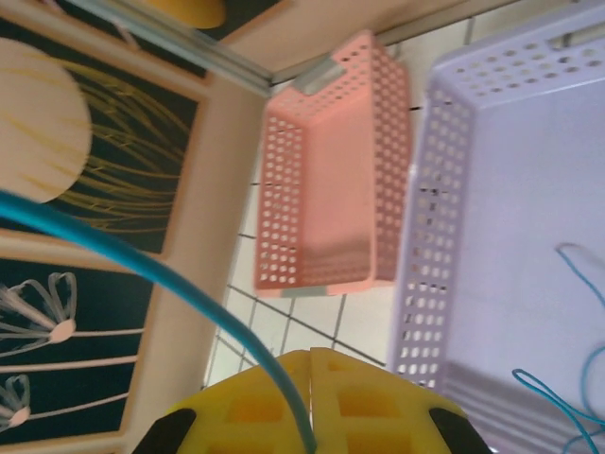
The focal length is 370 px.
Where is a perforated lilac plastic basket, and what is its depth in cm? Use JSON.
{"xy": [507, 170], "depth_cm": 34.6}
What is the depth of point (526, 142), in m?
0.34
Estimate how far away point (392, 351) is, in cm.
31.3
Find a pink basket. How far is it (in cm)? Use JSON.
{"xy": [337, 141], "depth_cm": 54.2}
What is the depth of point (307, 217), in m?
0.56
